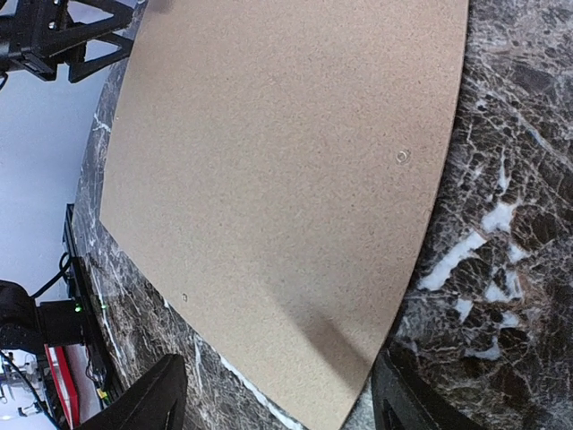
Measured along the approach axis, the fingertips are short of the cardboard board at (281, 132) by 0.068 metres.
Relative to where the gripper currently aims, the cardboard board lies 0.001 metres right and 0.064 metres up.
